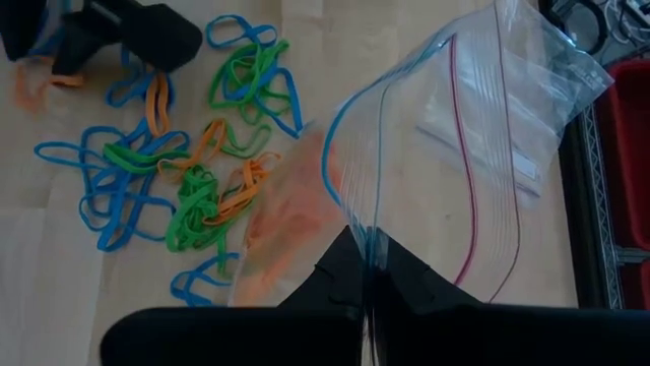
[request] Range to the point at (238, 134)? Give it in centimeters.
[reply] Roughly 30.1cm
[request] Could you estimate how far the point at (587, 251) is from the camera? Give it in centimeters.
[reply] Roughly 36.4cm
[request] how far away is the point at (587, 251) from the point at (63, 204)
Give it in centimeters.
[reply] Roughly 51.1cm
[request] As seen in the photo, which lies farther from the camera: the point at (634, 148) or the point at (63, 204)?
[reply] The point at (634, 148)
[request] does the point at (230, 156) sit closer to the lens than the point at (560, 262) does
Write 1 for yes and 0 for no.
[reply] 1
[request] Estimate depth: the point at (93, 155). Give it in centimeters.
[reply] Roughly 26.4cm
